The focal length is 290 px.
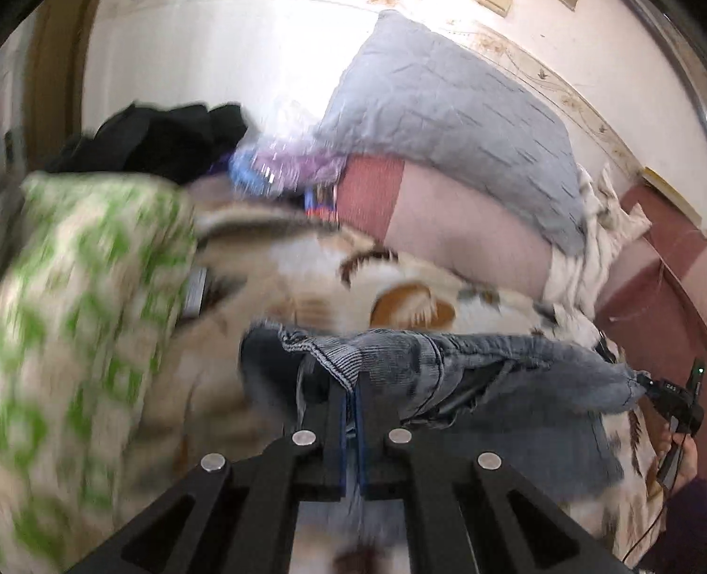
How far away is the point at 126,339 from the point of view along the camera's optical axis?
19.8 centimetres

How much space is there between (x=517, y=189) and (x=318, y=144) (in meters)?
0.391

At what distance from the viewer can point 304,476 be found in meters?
0.063

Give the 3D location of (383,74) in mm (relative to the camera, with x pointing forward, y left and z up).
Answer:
(401, -55, 370)

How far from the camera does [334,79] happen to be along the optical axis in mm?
576

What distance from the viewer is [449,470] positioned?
0.202 feet

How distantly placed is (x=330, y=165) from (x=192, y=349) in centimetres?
39.7

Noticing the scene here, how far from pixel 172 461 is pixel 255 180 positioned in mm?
434

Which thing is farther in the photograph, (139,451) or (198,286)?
(198,286)

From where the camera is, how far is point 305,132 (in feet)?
1.698

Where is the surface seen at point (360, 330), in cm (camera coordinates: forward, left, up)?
(38.1, -1.0, -5.8)

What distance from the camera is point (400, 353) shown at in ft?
0.429

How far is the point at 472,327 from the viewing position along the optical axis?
469mm

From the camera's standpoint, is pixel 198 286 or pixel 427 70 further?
pixel 427 70

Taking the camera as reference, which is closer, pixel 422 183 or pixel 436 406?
pixel 436 406

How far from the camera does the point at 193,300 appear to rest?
312mm

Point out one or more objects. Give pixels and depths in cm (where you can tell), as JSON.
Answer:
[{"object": "grey quilted pillow", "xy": [440, 114], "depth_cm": 41.8}, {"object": "floral blanket", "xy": [299, 274], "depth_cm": 41.5}, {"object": "green-and-white blanket", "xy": [73, 288]}, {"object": "pink bolster", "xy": [464, 231], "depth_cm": 53.5}, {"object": "purple bag", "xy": [290, 165], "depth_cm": 47.8}]

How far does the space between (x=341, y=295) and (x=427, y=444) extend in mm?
353
